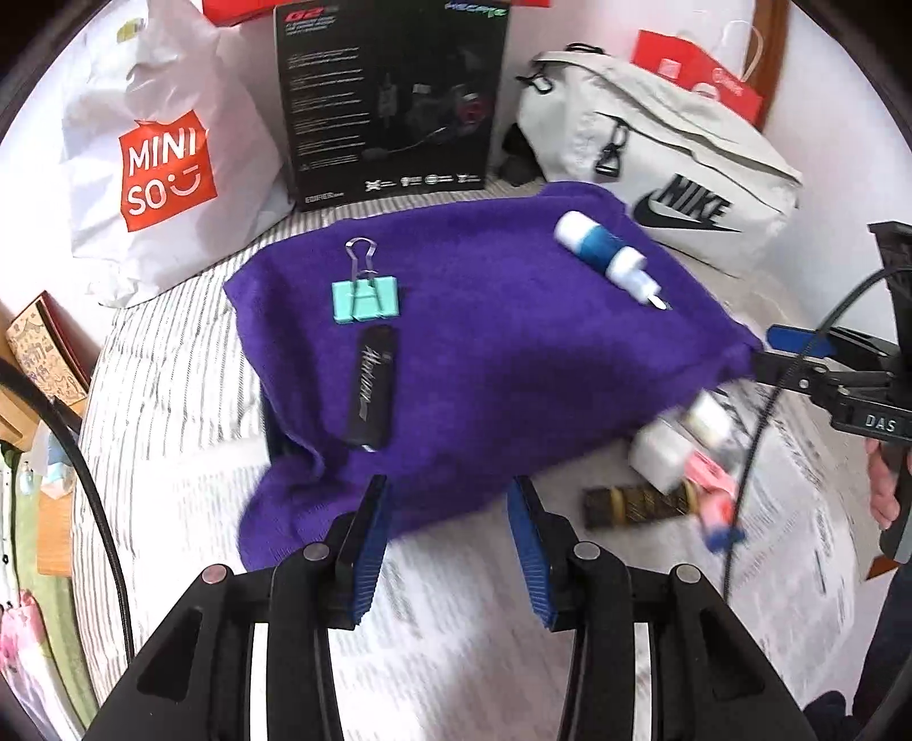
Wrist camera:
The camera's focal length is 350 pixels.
If the image were rotated by two quarter turns, would the dark gold-banded tube sit on the left or right?
left
Wedging a spacer between the mint binder clip and the white-and-blue bottle at pixel x=607, y=254, should it be placed just left or right of the white-and-blue bottle at pixel x=607, y=254 in the image?
left
To correct an aim that landed on the white-and-blue bottle at pixel x=607, y=254 when the mint binder clip was the target, which way in the image should it move, left or right?
left
Suppose the dark gold-banded tube and the white-and-blue bottle at pixel x=607, y=254 were shifted, keeping their distances from the camera, so it looked straight through both. Which would be in front, the white-and-blue bottle at pixel x=607, y=254 or the dark gold-banded tube?
the dark gold-banded tube
Suppose a radar at the camera lens pinged once. Would the echo off the dark gold-banded tube arrive before the echo off the white-and-blue bottle at pixel x=607, y=254?
yes
